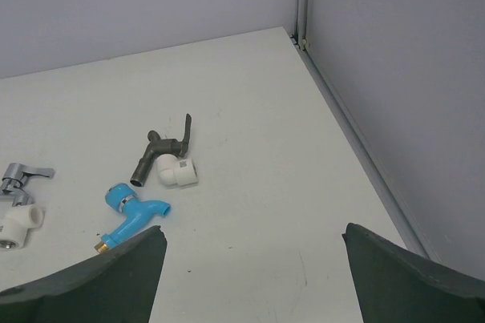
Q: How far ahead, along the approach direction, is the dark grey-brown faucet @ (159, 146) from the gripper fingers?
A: 29.2 centimeters
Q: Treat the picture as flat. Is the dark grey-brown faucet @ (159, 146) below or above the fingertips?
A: above
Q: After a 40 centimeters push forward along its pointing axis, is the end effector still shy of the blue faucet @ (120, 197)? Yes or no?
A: no
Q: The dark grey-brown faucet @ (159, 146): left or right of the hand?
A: left
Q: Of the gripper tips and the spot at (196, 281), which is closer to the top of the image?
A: the gripper tips
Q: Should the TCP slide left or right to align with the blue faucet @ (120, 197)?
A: left
